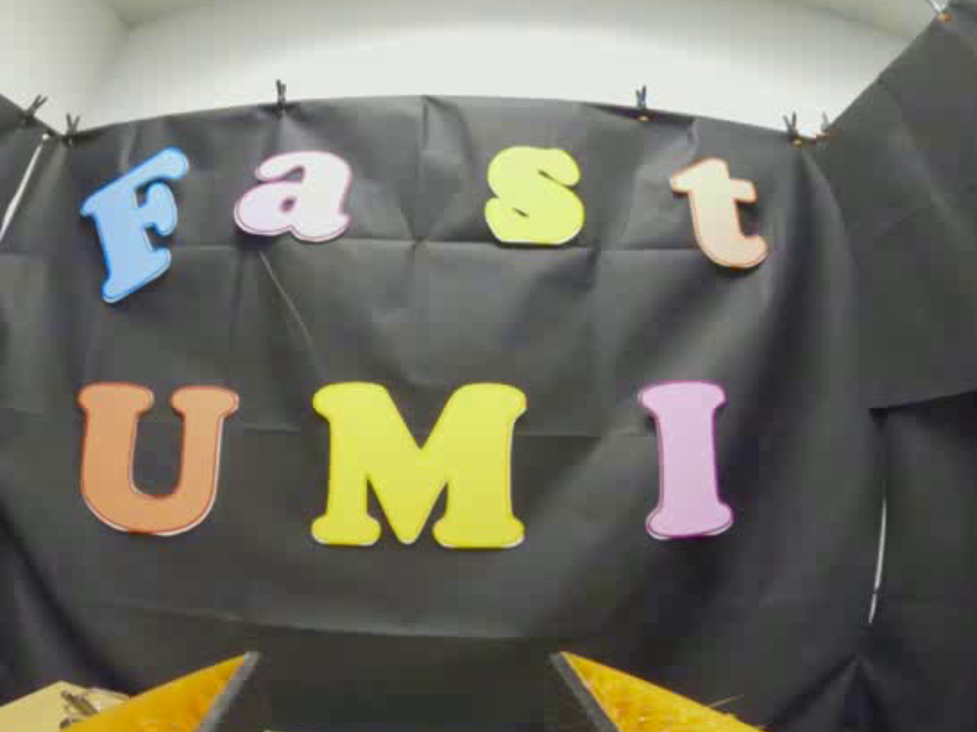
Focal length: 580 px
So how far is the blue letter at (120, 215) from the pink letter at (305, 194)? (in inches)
Approximately 16.1 in
